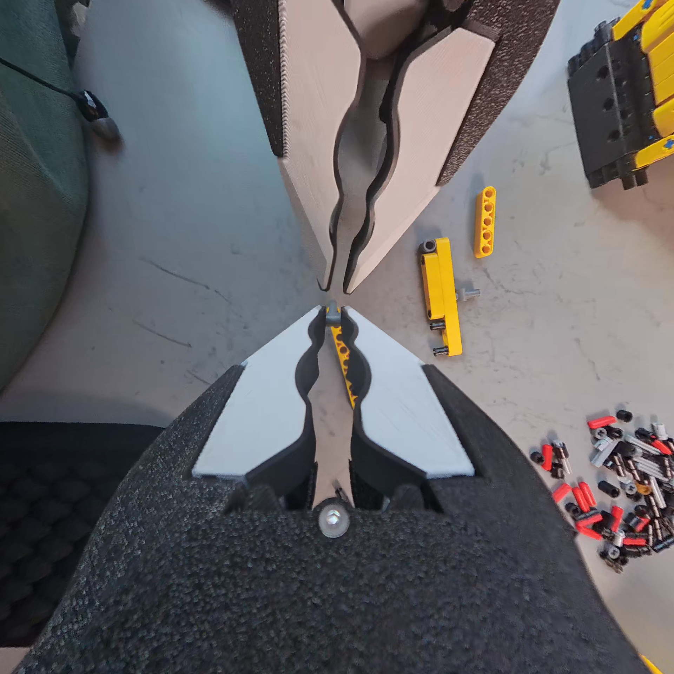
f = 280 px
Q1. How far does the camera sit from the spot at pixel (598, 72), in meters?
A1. About 0.152 meters.

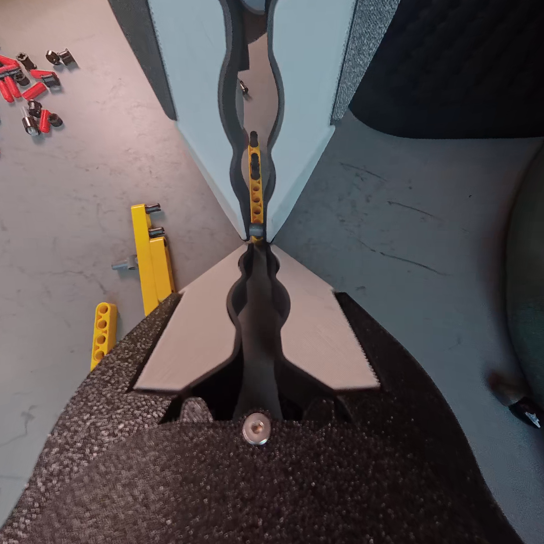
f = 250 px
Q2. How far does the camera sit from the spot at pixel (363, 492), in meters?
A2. About 0.044 meters.

